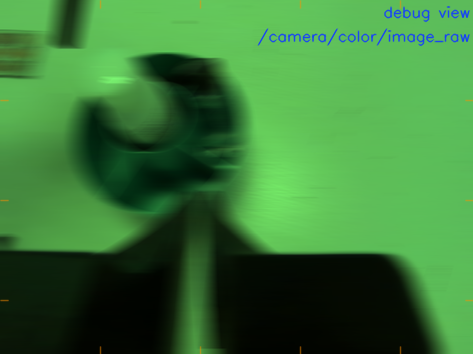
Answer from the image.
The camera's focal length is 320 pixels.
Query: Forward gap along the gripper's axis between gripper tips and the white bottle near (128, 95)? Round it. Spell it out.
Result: Seven centimetres
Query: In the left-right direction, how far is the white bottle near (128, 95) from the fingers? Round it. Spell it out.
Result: Left: five centimetres
